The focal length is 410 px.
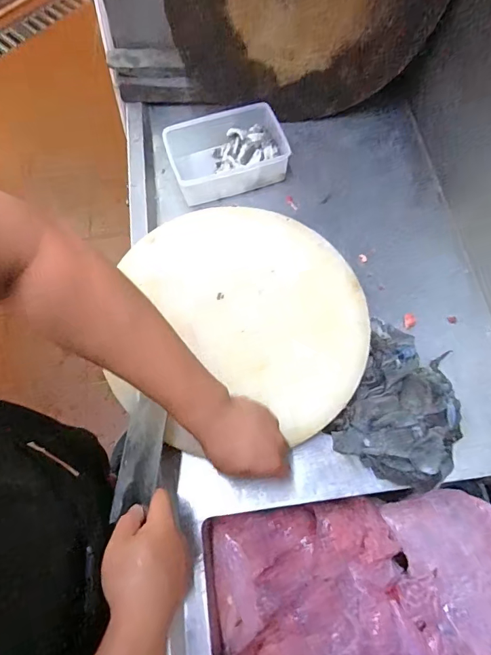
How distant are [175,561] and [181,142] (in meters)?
0.671

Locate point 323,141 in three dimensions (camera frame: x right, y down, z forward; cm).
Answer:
(14.9, -35.8, 79.1)

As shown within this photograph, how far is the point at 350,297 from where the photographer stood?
2.019 feet

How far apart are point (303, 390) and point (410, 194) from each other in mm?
423

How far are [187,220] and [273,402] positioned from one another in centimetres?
31.2

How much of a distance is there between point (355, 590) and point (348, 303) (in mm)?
417

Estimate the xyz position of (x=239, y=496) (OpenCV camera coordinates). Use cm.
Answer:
(-0.8, 23.0, 56.1)

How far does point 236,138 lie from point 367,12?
278mm

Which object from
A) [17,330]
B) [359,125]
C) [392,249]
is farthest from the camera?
[359,125]

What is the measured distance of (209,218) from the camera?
65.1 cm

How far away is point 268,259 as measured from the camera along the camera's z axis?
63.8cm

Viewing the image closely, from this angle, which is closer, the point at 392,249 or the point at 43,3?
the point at 392,249

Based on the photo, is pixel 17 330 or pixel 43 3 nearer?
pixel 17 330

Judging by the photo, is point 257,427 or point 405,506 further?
point 405,506

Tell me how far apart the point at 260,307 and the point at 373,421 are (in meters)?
0.225

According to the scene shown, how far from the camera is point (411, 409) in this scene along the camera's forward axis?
0.547m

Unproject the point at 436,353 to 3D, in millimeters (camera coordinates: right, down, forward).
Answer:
(294, 40, 633)

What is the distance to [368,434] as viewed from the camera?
0.549m

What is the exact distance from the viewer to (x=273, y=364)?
588 millimetres

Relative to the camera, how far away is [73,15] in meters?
2.156

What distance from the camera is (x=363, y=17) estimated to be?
650mm

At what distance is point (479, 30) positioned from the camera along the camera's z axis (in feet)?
2.190

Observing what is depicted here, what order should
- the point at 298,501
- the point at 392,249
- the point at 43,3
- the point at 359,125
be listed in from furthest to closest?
the point at 43,3 > the point at 359,125 > the point at 392,249 > the point at 298,501
